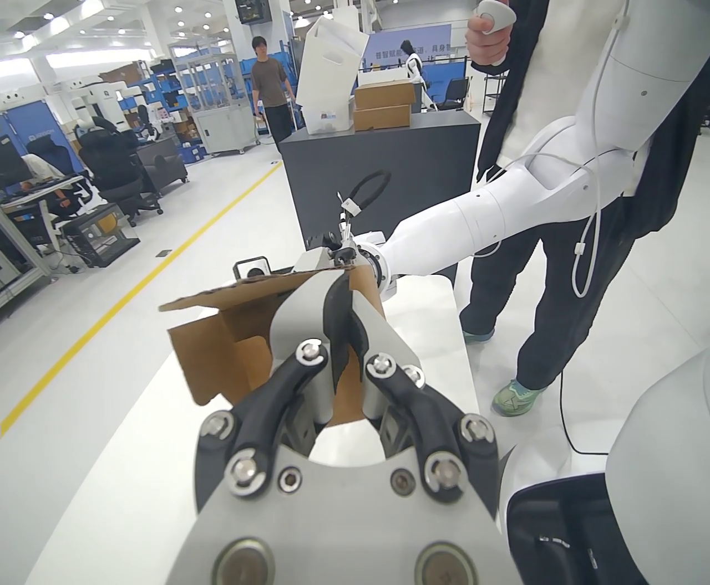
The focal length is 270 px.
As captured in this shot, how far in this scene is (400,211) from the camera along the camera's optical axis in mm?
1091

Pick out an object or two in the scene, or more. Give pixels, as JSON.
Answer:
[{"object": "carton", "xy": [233, 333]}]

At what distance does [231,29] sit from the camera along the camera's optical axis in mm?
5014

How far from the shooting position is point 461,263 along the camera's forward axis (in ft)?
5.671

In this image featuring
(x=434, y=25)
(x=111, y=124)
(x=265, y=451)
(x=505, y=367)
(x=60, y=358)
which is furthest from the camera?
(x=434, y=25)

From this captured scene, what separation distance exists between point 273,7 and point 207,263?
6345 mm

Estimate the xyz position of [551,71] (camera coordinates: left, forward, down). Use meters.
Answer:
(-0.410, 0.480, -0.447)

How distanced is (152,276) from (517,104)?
8.142 feet

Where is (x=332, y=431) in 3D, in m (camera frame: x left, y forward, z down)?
(0.020, 0.397, 0.205)

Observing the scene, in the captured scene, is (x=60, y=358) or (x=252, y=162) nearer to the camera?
(x=60, y=358)

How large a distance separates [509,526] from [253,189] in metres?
3.832

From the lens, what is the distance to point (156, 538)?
31.4cm

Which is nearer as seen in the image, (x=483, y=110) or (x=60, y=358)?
(x=60, y=358)

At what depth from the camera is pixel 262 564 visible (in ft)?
0.150

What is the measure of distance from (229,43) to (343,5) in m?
2.446

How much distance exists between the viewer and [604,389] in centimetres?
101.8

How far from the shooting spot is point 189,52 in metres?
4.800

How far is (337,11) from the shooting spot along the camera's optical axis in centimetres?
490.5
